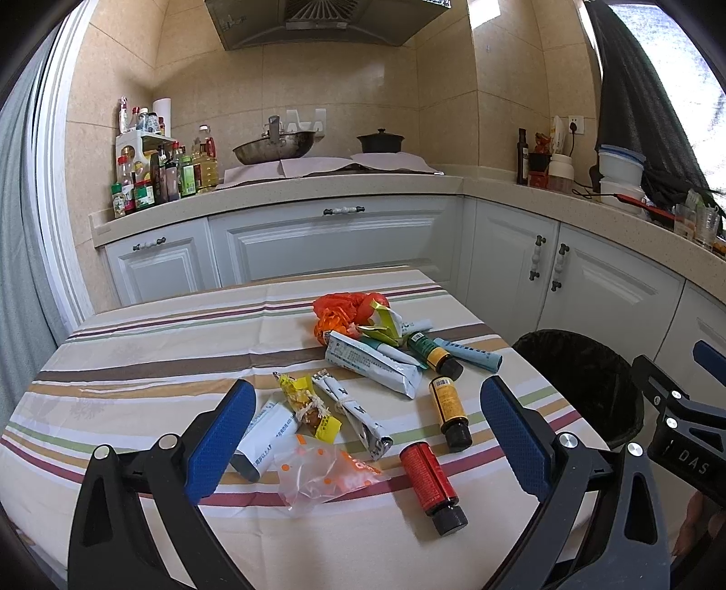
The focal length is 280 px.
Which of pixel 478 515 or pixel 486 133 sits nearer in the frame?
pixel 478 515

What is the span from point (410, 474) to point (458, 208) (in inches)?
34.48

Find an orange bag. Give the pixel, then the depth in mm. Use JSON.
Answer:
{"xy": [344, 309], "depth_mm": 345}

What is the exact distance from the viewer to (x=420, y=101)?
1.118 meters

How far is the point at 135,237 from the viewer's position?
0.586 meters

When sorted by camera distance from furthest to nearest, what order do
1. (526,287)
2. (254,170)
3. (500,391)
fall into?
(254,170), (526,287), (500,391)

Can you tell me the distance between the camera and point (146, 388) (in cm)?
23.7

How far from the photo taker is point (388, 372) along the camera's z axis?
255mm

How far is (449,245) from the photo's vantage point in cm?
92.3

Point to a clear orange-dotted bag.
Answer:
(327, 472)

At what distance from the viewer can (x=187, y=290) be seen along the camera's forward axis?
71.1 cm

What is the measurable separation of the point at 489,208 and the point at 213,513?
89.6 cm

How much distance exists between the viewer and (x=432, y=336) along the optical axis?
335 mm

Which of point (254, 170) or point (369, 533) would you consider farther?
point (254, 170)

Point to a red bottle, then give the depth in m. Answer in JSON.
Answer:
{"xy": [431, 481], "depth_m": 0.151}

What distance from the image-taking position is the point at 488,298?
842 millimetres

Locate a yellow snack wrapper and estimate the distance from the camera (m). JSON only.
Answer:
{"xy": [308, 403], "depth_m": 0.213}

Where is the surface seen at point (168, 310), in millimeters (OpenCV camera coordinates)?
(-361, 10, 411)

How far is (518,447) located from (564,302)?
2.087 ft

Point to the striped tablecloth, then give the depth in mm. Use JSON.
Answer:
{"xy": [135, 363], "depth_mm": 273}

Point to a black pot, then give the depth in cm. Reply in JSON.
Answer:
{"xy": [380, 140], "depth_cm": 93.5}

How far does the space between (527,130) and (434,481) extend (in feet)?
4.130

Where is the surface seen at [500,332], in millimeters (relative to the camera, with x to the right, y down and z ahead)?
(420, 87, 801)
